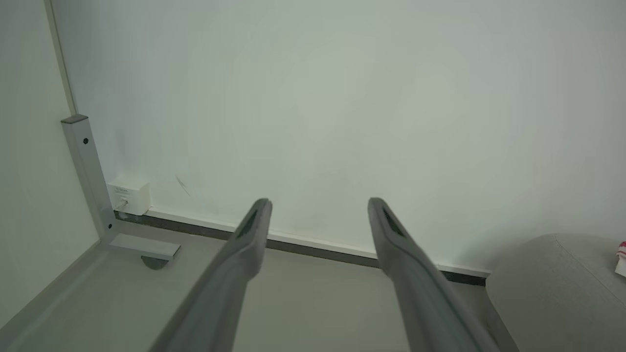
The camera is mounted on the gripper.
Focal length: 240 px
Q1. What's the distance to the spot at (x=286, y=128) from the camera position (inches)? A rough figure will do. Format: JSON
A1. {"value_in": 22}

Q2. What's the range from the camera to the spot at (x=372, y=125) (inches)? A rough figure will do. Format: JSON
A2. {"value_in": 22}

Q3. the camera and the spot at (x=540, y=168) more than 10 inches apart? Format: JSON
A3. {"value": true}

